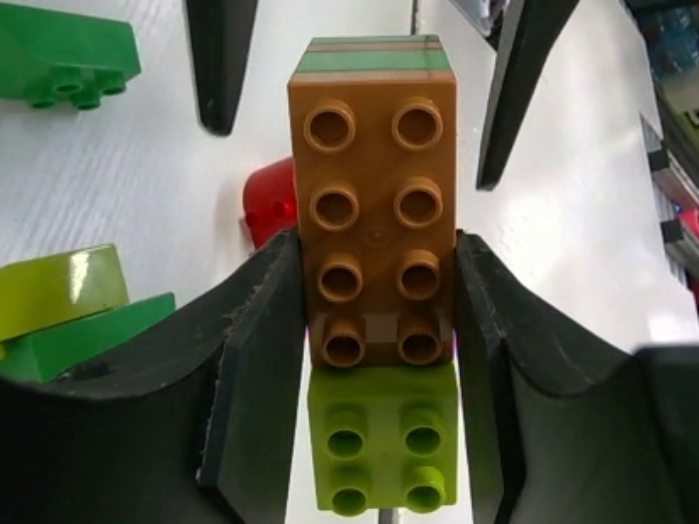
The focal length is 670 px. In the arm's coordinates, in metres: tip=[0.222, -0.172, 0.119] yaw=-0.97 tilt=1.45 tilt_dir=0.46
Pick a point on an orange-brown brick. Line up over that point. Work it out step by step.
Orange-brown brick: pixel (369, 99)
Spot straight below the gripper: (96, 347)
Error right in the picture: about -0.029 m (measured in the arm's xy plane; from this camera angle, the point appears right of the landing spot)
Error up in the picture: about 0.015 m
Picture right, in the arm's axes = (cos(yaw), sin(yaw)) = (cos(-0.97), sin(-0.97)) = (0.565, -0.825)
Picture up, in the arm's axes = (-sin(yaw), cos(yaw)) = (0.825, 0.565)
Move = error right * picture right + error up * picture up = -0.029 * (0.565, -0.825) + 0.015 * (0.825, 0.565) = (-0.004, 0.032) m
New position = tip + move = (0.222, -0.172) + (-0.004, 0.032) = (0.218, -0.140) m
Distance to move = sqrt((-0.004)^2 + 0.032^2) = 0.032 m
Lined up before moving (within 0.02 m)? 0.032 >= 0.02, so no
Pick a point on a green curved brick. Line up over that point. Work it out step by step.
Green curved brick: pixel (34, 56)
Spot straight below the gripper: (96, 347)
Error right in the picture: about -0.055 m
Error up in the picture: about 0.072 m
Picture right, in the arm's axes = (cos(yaw), sin(yaw)) = (cos(-0.97), sin(-0.97)) = (0.565, -0.825)
Picture up, in the arm's axes = (-sin(yaw), cos(yaw)) = (0.825, 0.565)
Move = error right * picture right + error up * picture up = -0.055 * (0.565, -0.825) + 0.072 * (0.825, 0.565) = (0.028, 0.086) m
New position = tip + move = (0.222, -0.172) + (0.028, 0.086) = (0.250, -0.086) m
Distance to move = sqrt(0.028^2 + 0.086^2) = 0.090 m
Lined up before moving (within 0.02 m)? 0.090 >= 0.02, so no
